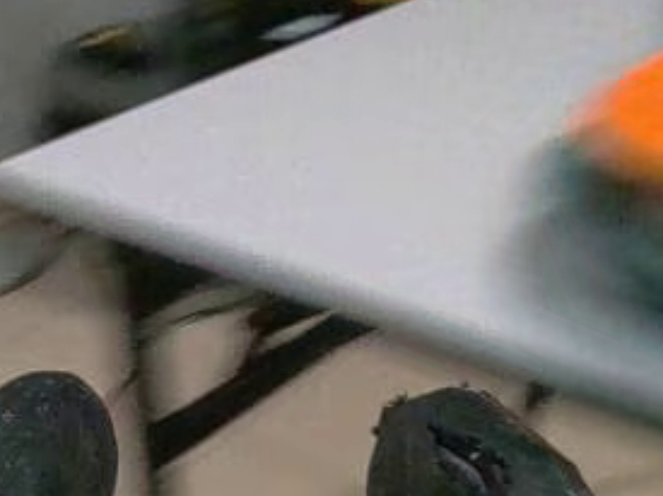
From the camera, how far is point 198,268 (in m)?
0.496

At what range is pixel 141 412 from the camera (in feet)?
2.210

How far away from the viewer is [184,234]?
0.515m

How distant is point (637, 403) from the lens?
36.6 cm

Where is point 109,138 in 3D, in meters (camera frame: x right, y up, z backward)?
(-0.153, 0.075, -0.671)

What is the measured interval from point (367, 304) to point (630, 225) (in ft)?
0.366

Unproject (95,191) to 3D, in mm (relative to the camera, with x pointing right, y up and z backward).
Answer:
(-143, 34, -587)

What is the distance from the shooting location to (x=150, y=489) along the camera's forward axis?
0.703 metres

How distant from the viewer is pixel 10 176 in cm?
61.0

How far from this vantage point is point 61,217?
573 mm

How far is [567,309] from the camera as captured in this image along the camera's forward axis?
41.6cm

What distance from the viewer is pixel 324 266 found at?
469mm

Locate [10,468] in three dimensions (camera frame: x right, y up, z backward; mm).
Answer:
(-25, -17, -73)
